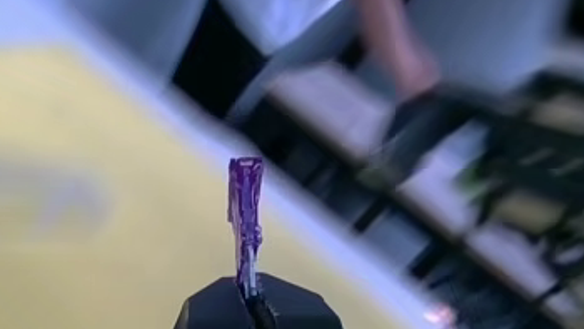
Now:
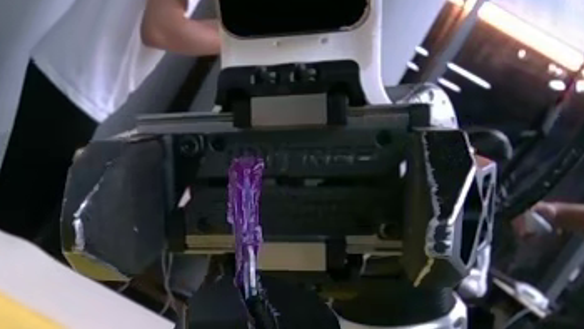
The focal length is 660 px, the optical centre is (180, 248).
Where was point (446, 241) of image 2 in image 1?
moved
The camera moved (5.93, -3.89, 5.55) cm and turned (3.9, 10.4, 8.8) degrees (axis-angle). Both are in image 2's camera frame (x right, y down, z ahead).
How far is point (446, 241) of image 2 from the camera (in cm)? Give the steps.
Same point in image 1: it moved, so can't triangulate
Depth by eye ≈ 11.5 cm
